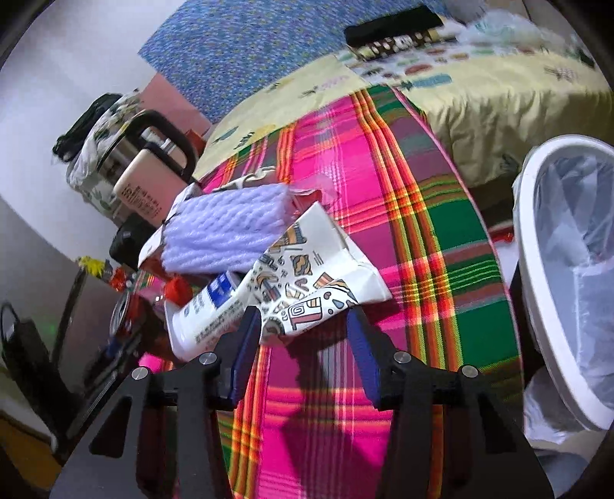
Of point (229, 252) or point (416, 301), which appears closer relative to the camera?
point (416, 301)

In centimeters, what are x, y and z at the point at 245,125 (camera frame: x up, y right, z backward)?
(44.7, -18.9, -71.2)

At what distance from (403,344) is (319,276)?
0.066 m

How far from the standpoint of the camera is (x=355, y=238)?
0.178 m

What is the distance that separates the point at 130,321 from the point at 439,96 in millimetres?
598

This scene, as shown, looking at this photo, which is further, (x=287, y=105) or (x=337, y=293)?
(x=287, y=105)

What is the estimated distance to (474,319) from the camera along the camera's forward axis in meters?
0.108

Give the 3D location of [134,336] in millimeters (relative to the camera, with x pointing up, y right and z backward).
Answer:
(-74, -153, -170)

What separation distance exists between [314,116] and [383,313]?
32.5 cm

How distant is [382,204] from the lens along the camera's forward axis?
7.21 inches

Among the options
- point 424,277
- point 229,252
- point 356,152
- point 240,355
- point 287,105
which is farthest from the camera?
point 287,105

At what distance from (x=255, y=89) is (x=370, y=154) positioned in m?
1.304

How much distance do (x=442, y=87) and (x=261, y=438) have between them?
2.076 feet

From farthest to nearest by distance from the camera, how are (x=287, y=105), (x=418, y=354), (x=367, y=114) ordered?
(x=287, y=105)
(x=367, y=114)
(x=418, y=354)

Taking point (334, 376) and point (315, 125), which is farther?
point (315, 125)

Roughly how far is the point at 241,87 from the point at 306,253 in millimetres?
1432

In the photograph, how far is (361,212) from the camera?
7.45 inches

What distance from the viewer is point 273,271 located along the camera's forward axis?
147mm

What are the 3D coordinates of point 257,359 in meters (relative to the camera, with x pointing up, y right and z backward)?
(-0.078, -0.032, -0.164)

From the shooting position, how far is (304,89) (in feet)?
2.199

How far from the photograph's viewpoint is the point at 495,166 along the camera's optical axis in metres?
0.382

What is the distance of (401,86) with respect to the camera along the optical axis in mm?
410

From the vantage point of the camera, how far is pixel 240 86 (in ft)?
3.631
